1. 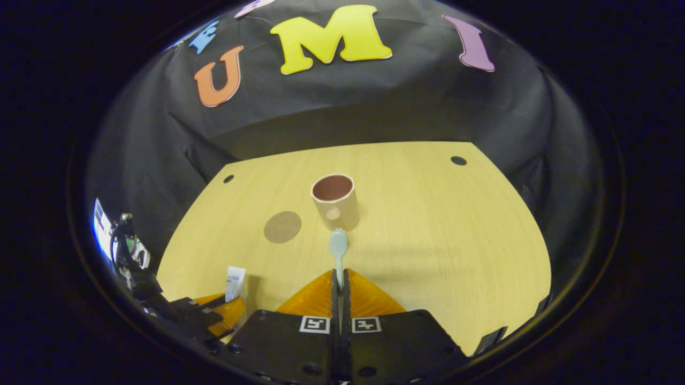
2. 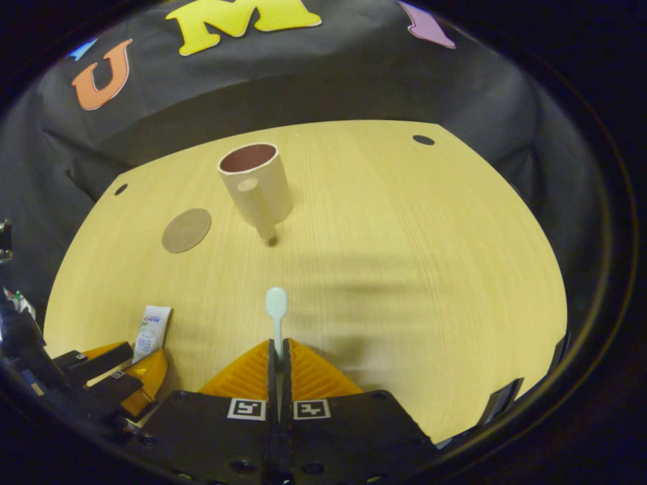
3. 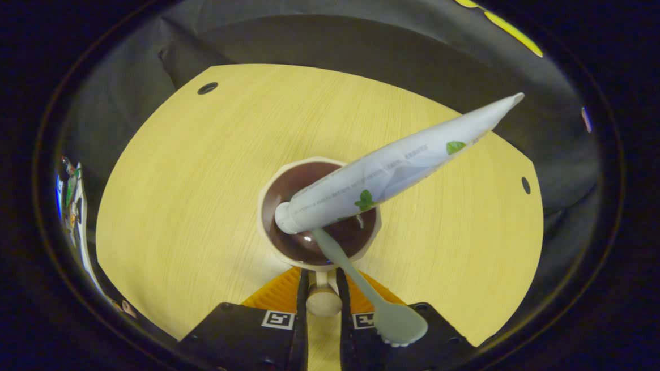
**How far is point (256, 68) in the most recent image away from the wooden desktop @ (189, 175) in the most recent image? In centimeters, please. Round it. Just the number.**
36

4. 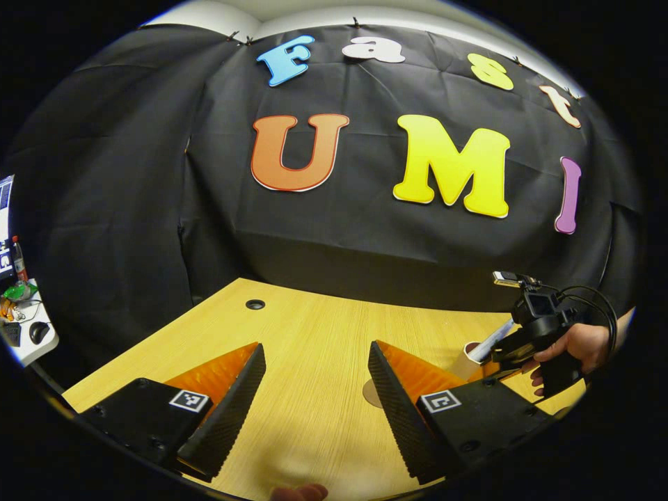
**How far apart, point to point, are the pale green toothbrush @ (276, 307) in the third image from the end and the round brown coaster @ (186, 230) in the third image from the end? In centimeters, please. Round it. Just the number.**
25

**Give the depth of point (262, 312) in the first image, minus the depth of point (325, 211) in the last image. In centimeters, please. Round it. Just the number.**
-53

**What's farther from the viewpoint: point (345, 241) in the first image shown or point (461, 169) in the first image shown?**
point (461, 169) in the first image shown

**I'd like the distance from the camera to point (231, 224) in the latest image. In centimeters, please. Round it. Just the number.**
62

